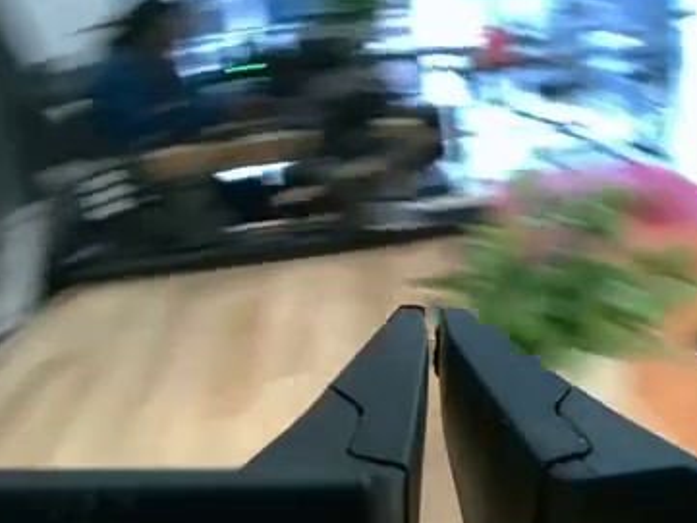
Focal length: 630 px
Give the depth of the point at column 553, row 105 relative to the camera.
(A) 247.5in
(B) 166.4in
B
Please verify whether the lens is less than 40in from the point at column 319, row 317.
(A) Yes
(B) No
A
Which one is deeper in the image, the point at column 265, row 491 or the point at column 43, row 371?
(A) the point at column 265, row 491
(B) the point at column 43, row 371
B
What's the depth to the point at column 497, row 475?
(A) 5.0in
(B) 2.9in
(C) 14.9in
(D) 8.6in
B
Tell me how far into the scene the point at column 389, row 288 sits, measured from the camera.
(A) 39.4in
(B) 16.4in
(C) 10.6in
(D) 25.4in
D
